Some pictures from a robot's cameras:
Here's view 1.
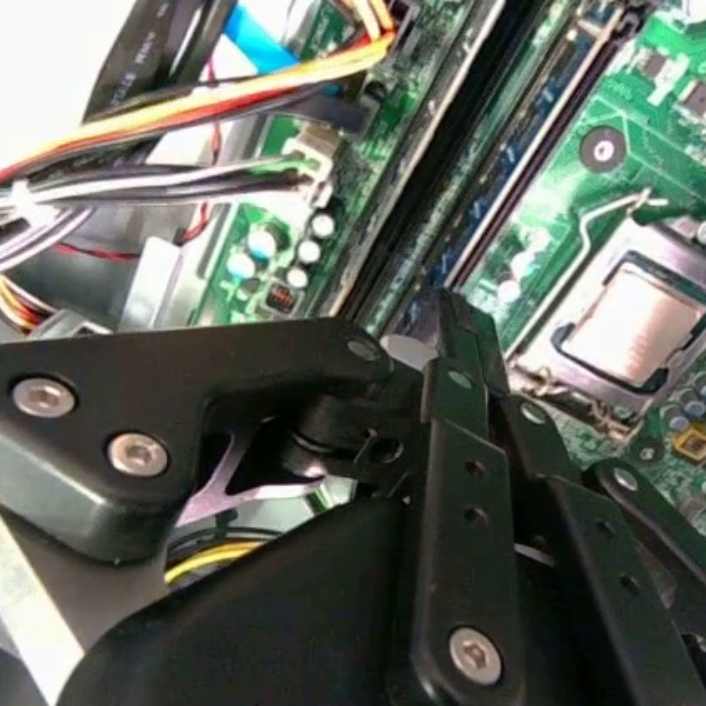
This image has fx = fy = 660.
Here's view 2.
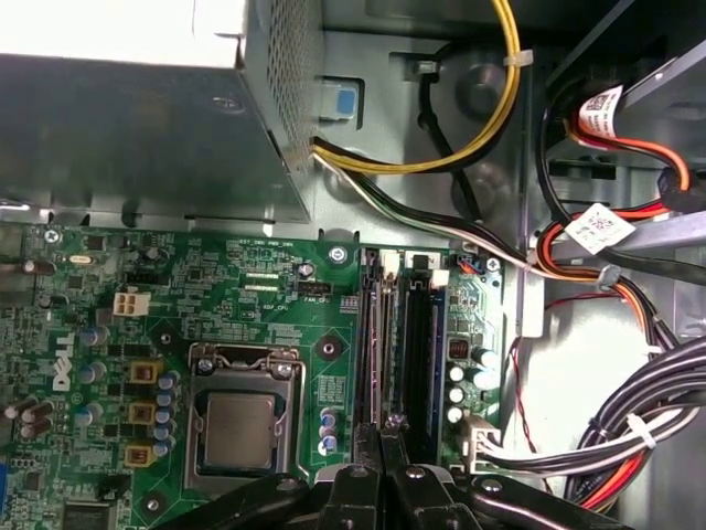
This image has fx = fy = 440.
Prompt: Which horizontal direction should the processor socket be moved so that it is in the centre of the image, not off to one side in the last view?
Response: right

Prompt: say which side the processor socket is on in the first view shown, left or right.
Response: right

